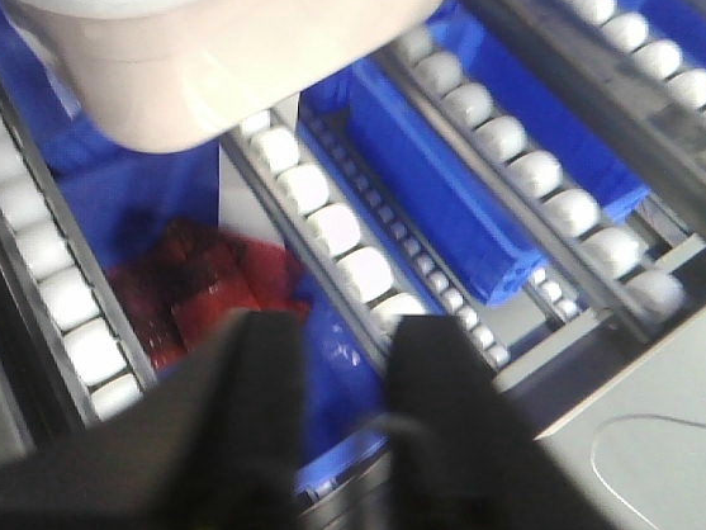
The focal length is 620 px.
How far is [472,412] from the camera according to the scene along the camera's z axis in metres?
0.090

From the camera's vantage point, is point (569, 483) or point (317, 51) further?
point (317, 51)

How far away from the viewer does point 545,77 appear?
1.546ft

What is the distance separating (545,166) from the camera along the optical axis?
1.368 feet

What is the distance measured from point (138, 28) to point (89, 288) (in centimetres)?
14.9

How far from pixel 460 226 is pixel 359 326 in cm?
50.2

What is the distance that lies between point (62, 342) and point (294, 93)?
8.32 inches

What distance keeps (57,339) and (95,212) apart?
621 mm

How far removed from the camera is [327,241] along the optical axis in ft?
1.253

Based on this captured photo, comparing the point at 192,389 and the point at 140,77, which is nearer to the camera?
the point at 192,389

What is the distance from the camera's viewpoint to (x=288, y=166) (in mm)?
400

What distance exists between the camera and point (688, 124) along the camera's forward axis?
426mm

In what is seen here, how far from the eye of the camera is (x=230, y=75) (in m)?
0.355

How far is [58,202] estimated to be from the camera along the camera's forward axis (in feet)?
1.260

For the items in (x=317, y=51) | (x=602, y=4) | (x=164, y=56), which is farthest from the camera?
(x=602, y=4)

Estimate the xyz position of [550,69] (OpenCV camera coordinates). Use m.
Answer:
(0.146, -0.145, 0.460)

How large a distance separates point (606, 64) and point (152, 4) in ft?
1.060

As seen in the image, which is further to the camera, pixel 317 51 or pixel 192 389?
pixel 317 51

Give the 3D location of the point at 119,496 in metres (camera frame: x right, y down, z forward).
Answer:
(-0.023, 0.023, 0.063)

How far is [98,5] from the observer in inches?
10.25

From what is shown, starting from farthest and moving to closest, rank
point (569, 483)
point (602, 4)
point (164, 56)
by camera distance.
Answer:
point (602, 4) → point (164, 56) → point (569, 483)

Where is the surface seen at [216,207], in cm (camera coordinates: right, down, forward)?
(-20.6, -8.7, 93.4)

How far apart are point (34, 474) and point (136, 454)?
1.1cm
